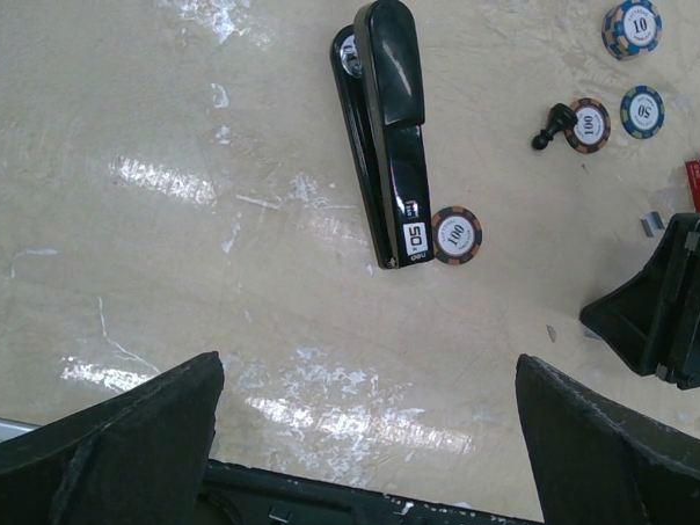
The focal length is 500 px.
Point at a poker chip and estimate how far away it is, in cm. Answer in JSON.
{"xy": [458, 234], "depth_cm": 34.0}
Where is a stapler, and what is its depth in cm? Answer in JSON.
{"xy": [376, 45], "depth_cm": 24.9}
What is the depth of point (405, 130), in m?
0.270
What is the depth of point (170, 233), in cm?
29.0
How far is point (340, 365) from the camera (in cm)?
32.5
